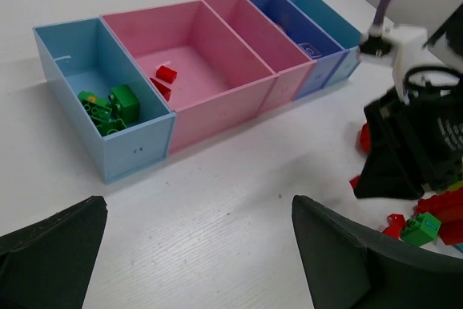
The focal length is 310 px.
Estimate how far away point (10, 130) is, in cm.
33.2
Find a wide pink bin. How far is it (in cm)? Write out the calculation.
Position in the image: (223, 83)
Opposite edges: (168, 5), (230, 127)
Apparent size = √((230 − 168)² + (127 − 5)²) = 137 px
True size ≈ 17.9 cm
Distance = focal length × true size ÷ apparent size = 310 × 17.9 ÷ 137 = 40.5 cm
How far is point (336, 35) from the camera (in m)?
0.52
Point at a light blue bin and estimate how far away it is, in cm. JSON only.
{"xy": [82, 58], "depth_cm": 38.4}
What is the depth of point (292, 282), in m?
0.31
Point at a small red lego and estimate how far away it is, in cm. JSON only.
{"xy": [167, 75], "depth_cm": 42.0}
